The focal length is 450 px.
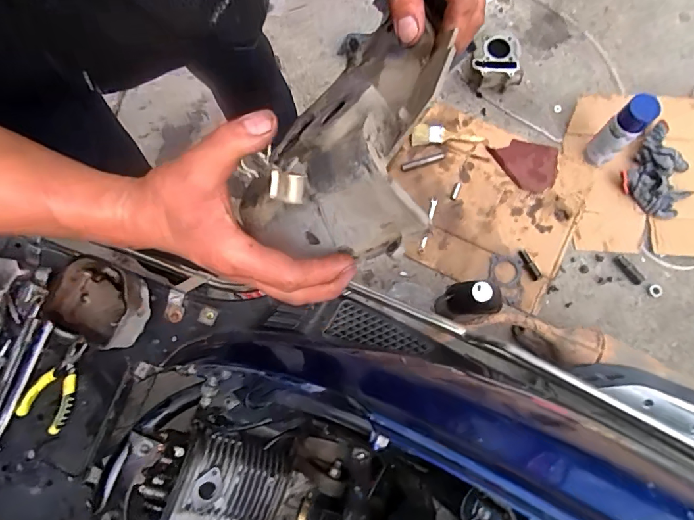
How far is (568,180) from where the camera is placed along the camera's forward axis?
3.631 ft

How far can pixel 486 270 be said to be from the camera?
1062 millimetres

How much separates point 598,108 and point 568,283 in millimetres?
528

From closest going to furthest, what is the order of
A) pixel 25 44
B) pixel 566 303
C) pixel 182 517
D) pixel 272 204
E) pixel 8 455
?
1. pixel 272 204
2. pixel 25 44
3. pixel 182 517
4. pixel 8 455
5. pixel 566 303

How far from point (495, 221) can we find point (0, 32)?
0.963m

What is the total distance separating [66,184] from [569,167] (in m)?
1.113

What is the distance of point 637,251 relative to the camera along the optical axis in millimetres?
1045

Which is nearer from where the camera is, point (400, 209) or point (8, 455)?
point (400, 209)

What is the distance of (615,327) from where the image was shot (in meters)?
0.983

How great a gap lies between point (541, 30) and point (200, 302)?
46.11 inches

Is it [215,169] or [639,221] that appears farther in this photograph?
[639,221]

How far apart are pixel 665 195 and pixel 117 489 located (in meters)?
1.228

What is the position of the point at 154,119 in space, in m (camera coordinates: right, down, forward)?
(-0.500, -0.363, 1.205)

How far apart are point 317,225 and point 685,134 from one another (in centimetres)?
123.9

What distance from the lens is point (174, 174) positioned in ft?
0.925

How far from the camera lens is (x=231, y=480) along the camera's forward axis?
0.590 metres

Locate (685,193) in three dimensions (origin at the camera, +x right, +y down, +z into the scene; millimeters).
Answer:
(809, -157, 1045)

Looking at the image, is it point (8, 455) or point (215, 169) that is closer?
point (215, 169)

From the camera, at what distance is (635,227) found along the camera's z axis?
1.054 meters

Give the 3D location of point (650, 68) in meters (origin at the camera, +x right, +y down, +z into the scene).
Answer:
(0.830, -0.523, 1.214)

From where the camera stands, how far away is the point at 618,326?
0.985 meters

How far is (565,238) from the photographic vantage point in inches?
42.03

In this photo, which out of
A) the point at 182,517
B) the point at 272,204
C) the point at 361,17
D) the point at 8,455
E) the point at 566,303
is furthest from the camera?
the point at 361,17
